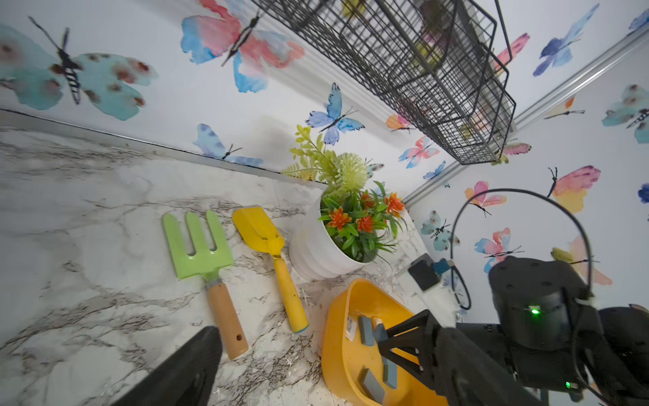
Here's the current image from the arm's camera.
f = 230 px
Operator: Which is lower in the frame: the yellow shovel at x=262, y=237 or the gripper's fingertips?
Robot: the gripper's fingertips
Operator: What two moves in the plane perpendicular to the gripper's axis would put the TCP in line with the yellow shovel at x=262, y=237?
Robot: left: 10.0 cm, down: 11.0 cm
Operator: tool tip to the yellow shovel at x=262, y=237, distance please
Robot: 27.5 cm
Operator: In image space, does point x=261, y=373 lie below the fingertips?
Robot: yes
